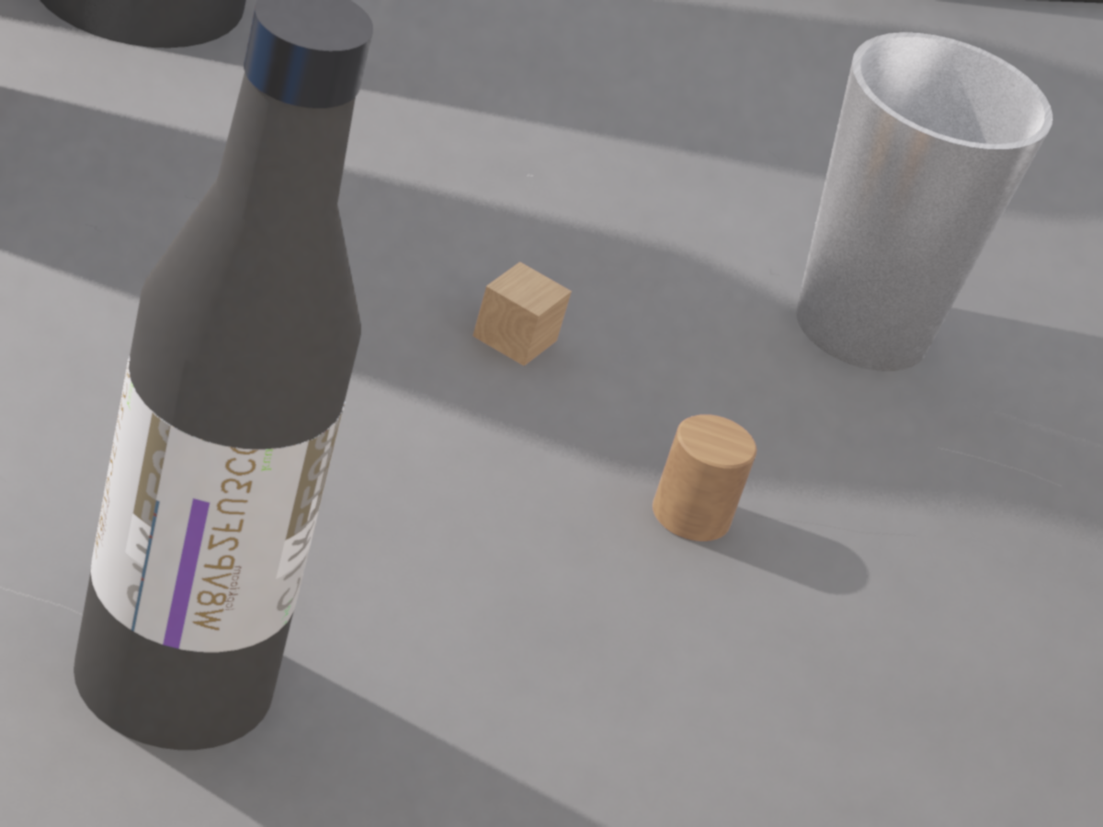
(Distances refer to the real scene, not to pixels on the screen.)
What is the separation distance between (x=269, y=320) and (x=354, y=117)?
0.39 m

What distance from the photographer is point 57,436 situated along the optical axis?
2.974 feet

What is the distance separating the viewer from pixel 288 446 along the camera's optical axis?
74.6cm

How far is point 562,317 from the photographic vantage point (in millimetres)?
1006

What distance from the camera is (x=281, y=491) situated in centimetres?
75.7

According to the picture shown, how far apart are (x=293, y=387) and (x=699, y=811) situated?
20.1 centimetres

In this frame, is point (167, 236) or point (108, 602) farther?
point (167, 236)

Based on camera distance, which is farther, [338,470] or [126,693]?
[338,470]

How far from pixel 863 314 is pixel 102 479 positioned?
0.30 m

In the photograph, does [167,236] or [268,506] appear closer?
[268,506]

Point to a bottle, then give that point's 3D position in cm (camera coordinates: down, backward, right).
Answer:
(232, 405), at (-0.2, -73.2, -8.4)

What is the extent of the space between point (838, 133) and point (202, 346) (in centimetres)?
35.6

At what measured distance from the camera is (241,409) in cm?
73.3

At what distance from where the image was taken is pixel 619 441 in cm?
97.5

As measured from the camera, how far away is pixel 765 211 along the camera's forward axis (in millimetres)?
1115

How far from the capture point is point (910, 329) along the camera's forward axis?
1.03 m

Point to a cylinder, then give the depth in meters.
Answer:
[704,478], 0.924 meters

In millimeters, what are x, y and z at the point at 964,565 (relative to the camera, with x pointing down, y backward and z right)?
(53, -966, 143)

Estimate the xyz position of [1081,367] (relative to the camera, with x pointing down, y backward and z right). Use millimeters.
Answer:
(-18, -1081, 205)
